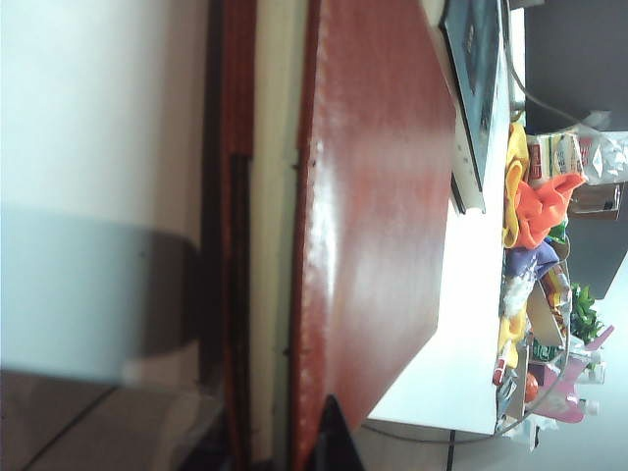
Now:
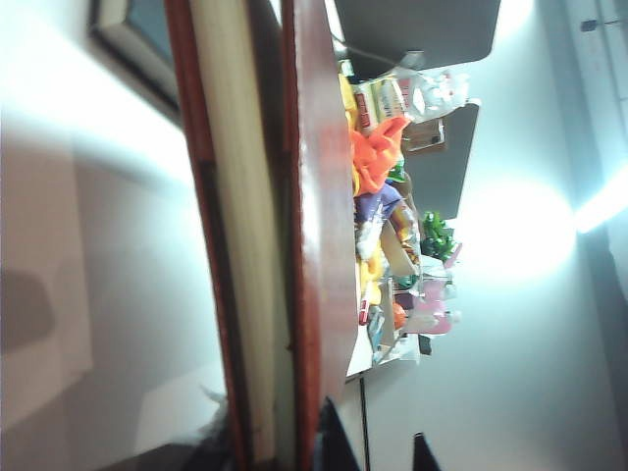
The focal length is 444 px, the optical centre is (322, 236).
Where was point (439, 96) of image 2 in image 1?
[620, 161]
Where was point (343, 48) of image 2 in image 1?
[523, 97]
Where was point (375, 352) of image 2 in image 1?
[499, 420]
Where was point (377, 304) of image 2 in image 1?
[513, 368]
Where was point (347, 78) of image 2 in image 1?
[524, 127]
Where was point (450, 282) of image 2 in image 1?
[595, 366]
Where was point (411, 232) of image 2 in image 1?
[565, 299]
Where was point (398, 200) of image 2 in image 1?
[555, 262]
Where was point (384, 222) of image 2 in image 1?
[535, 281]
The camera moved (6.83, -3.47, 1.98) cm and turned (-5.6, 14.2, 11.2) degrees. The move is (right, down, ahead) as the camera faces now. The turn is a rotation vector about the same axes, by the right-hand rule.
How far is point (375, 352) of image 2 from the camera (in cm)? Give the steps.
In image 1: (499, 420)
Lens distortion: small
Without the rotation = (499, 420) rotated by (5.6, -14.2, -11.2) degrees = (402, 337)
Parallax in x = 402 - 375 = 27 px
Pixels from centre = 402 - 322 = 80 px
Depth = (focal length * move right - pixels from centre * move ahead) / parallax = (444 * 6.83 - 80 * 1.98) / 27 = (3032.52 - 158.4) / 27 = 2874.12 / 27 = 106.4 cm
